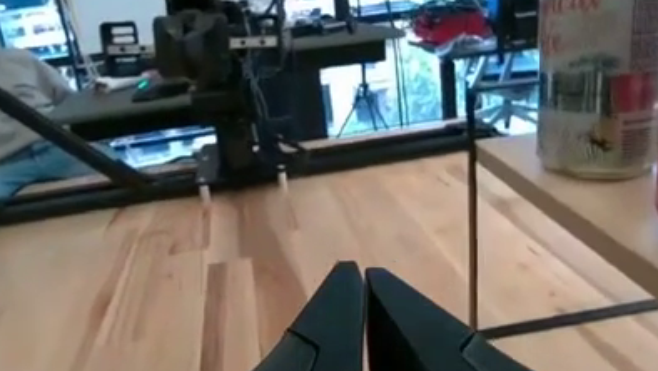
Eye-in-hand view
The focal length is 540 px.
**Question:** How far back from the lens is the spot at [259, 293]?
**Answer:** 483 millimetres.

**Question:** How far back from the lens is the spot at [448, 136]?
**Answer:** 832 millimetres.

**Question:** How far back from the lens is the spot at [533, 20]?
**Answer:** 2403 millimetres.

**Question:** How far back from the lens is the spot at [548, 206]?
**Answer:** 252 millimetres.

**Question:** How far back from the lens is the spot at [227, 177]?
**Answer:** 742 millimetres.

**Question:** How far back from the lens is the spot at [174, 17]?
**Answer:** 545 millimetres.

